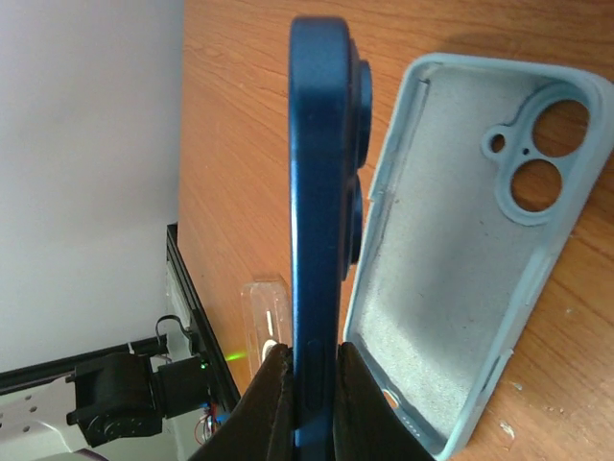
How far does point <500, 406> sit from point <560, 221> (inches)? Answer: It comes to 2.8 in.
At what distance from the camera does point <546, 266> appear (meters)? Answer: Roughly 0.116 m.
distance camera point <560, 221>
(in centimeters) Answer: Around 11.2 cm.
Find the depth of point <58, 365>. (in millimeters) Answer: It's roughly 710 mm from the lens.
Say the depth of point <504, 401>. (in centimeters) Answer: About 13.4 cm.
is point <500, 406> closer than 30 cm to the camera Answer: yes
